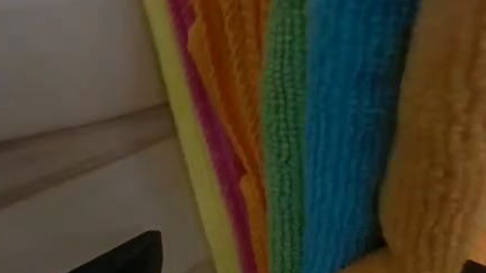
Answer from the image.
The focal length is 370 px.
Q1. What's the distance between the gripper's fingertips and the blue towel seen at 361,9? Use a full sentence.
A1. Right now, the blue towel seen at 361,9 is 71 millimetres from the gripper tips.

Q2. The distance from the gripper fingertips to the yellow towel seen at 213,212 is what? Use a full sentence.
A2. Measured at the fingertips, my distance to the yellow towel seen at 213,212 is 26 millimetres.

